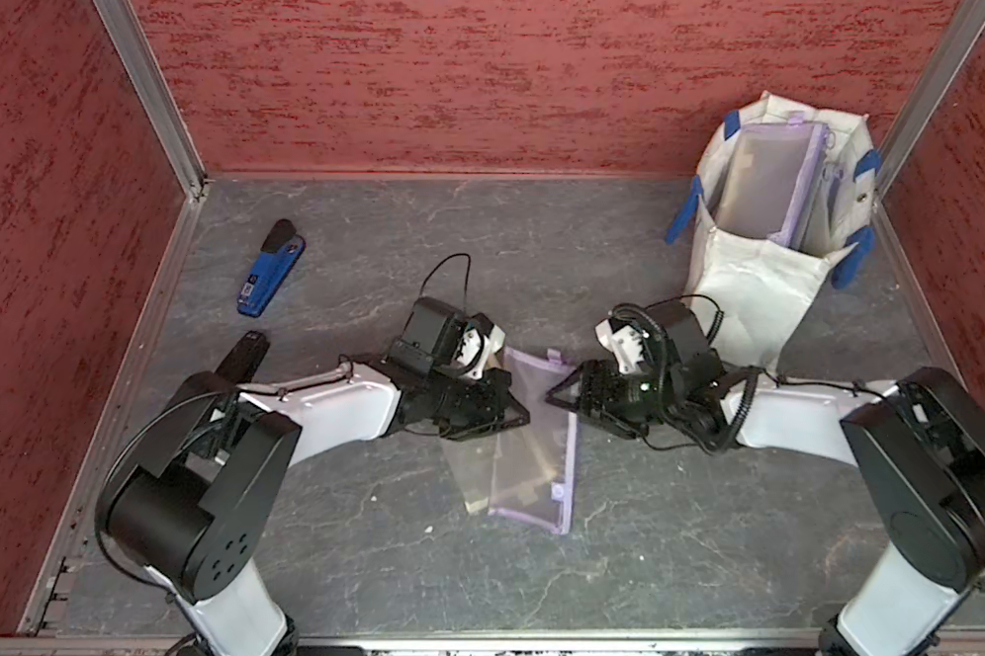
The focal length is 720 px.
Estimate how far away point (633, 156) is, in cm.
123.0
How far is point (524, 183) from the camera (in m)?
1.238
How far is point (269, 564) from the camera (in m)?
0.837
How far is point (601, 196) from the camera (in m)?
1.215
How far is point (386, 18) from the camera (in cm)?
101.8
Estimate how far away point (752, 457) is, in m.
0.923
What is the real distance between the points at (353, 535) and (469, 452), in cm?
17.1
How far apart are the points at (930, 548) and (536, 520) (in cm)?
45.9
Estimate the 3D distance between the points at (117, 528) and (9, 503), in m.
0.453
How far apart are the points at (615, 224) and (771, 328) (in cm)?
32.6
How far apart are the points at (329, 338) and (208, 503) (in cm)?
55.9
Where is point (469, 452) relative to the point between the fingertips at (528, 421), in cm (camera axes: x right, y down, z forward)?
-7.6, 4.8, 2.8
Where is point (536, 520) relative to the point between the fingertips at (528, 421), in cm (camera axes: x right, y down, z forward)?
0.8, 10.7, -4.4
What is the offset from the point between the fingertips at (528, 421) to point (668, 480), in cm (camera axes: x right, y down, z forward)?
17.6, 7.7, 0.7
